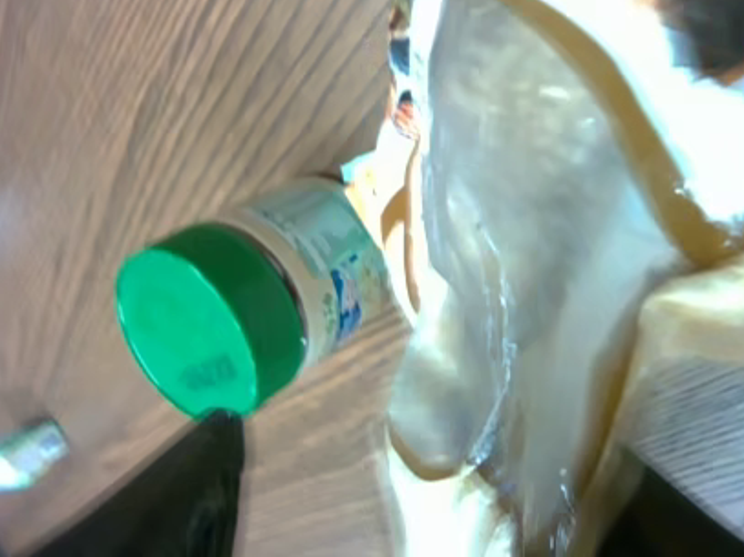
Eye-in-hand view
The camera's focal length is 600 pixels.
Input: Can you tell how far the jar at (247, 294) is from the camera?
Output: 18.0 cm from the camera.
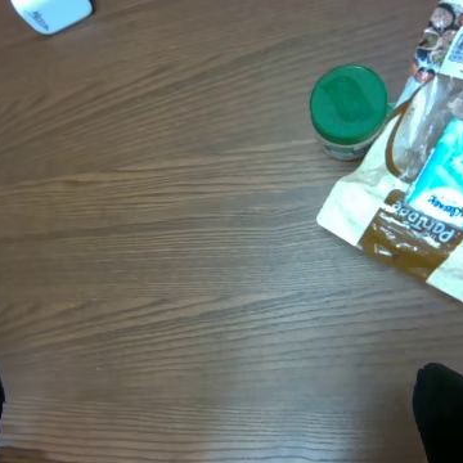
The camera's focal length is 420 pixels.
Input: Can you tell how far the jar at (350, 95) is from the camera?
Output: 35.5 cm from the camera.
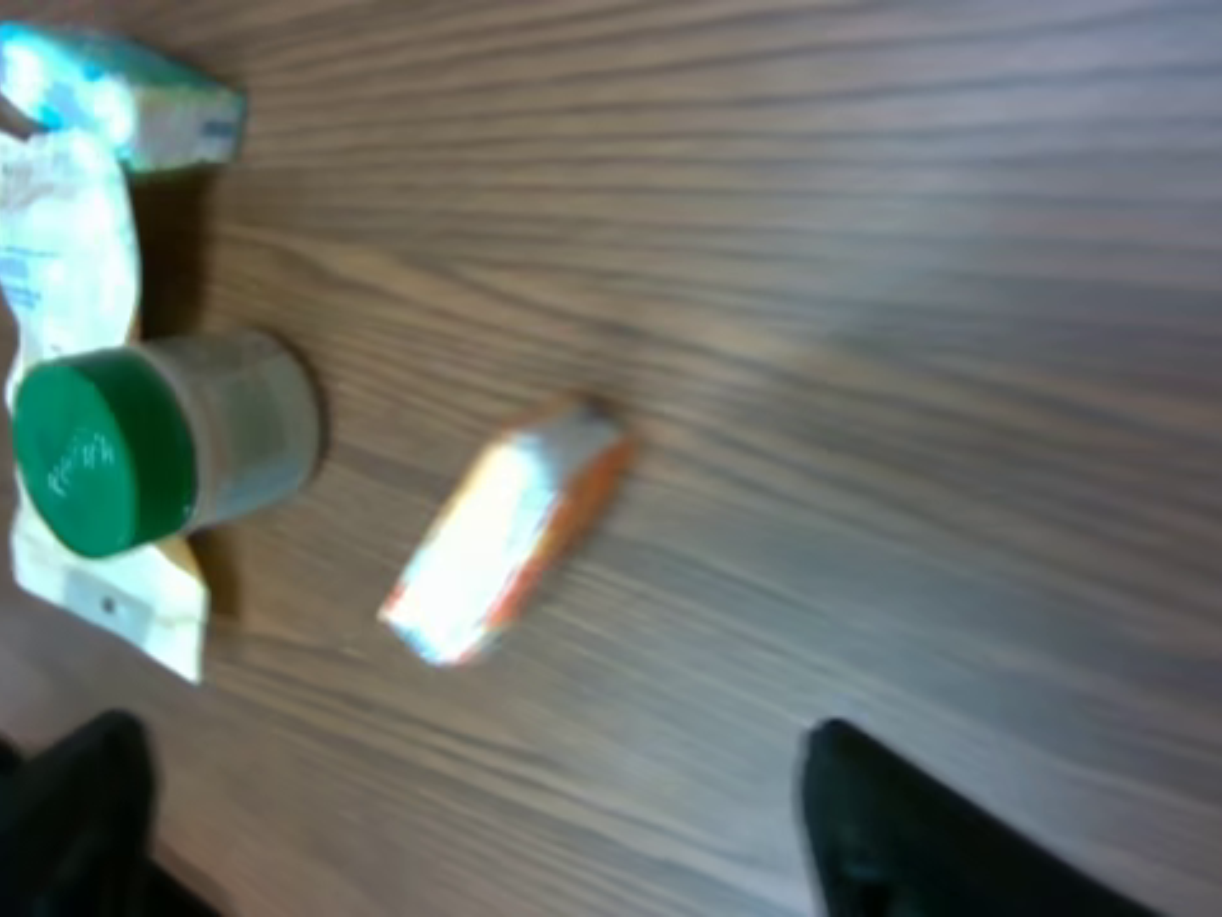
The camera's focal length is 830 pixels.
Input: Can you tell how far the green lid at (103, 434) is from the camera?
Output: 24.8 cm from the camera.
